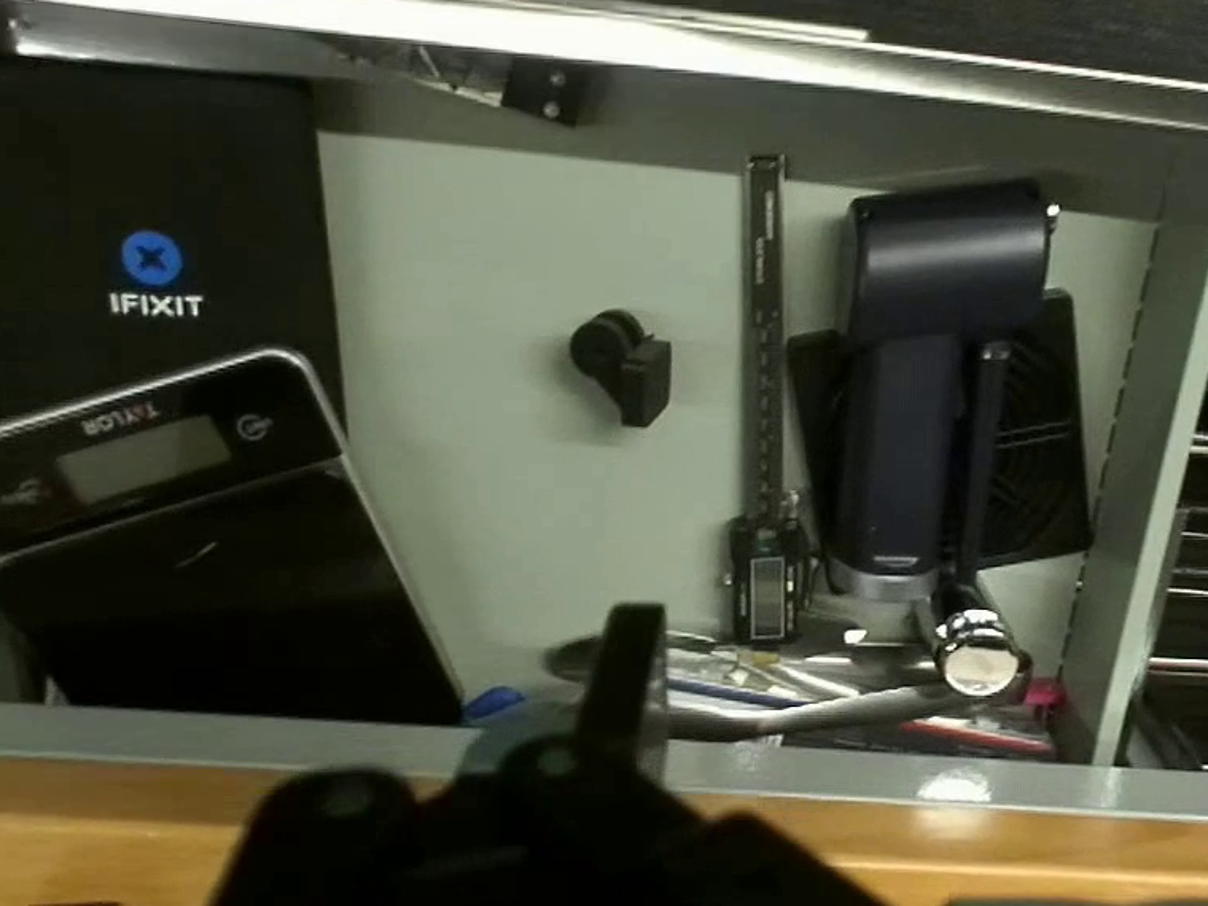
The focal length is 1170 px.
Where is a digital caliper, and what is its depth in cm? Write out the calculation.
Pixel: (767, 335)
Edges: (771, 155), (771, 645)
Size in pixels = 645 - 155 = 490 px
True size ~ 22.1 cm
Distance from the camera = focal length * true size / size in pixels = 1170 * 22.1 / 490 = 52.8 cm
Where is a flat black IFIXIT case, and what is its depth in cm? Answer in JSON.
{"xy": [120, 134], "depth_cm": 43.4}
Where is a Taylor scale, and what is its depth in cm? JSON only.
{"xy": [218, 574], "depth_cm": 48.8}
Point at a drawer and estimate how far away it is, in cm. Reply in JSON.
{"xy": [1176, 446], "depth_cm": 48.3}
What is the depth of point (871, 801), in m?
0.470
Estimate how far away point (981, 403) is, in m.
0.483
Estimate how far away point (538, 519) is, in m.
0.537
